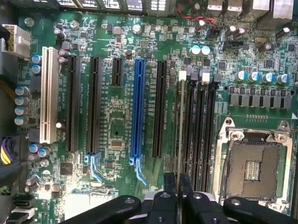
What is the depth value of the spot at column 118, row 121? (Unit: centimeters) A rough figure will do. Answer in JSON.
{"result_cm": 21}

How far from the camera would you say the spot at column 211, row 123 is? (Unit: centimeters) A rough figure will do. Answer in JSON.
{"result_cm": 21}

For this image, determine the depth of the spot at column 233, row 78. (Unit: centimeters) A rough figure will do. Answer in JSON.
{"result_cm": 21}

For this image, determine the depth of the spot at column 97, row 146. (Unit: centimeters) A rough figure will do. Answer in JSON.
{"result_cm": 21}

